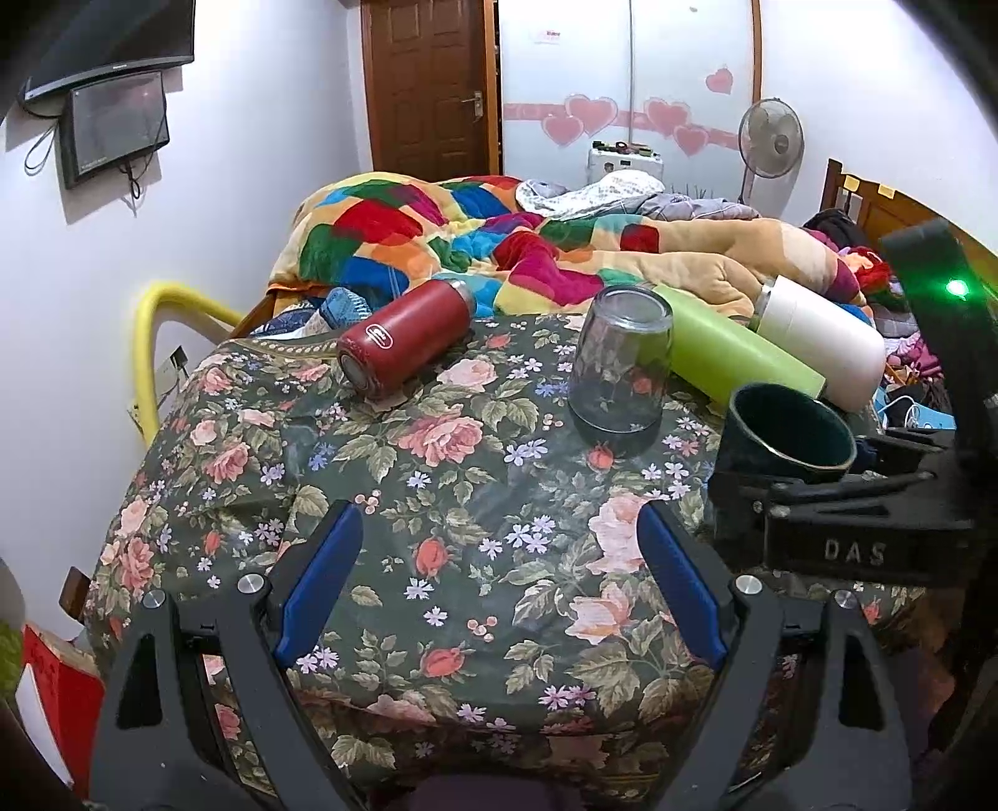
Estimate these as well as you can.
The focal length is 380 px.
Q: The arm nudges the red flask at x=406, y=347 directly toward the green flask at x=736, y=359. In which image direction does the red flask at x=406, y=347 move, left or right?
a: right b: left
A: a: right
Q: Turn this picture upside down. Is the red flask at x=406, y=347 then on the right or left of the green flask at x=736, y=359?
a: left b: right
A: b: right
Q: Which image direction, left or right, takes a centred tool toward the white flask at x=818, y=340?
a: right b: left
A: a: right
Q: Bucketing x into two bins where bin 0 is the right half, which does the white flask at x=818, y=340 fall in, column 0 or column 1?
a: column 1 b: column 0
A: b: column 0
